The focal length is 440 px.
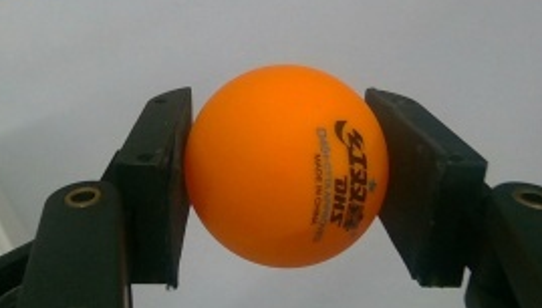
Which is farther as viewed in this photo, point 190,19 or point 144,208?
point 190,19

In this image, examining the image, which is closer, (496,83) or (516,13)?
(496,83)

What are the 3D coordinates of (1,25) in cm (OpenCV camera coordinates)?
(-17.5, -8.3, 26.3)

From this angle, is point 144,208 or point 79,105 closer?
point 144,208

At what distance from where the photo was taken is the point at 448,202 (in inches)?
3.05

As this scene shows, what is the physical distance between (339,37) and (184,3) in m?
0.112

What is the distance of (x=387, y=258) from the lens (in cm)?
24.9

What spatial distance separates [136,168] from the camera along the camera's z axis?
7.3 centimetres

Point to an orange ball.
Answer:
(285, 160)

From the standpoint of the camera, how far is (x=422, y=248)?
81 millimetres

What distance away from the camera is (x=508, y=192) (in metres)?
0.075

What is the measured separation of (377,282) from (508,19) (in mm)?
242

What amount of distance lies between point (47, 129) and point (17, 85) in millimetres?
37

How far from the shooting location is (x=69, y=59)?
0.862ft

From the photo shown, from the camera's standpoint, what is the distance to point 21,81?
0.250 meters

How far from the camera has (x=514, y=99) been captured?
1.036ft

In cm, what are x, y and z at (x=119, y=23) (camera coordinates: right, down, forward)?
(-10.2, -8.8, 28.0)

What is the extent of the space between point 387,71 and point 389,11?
2.26 inches
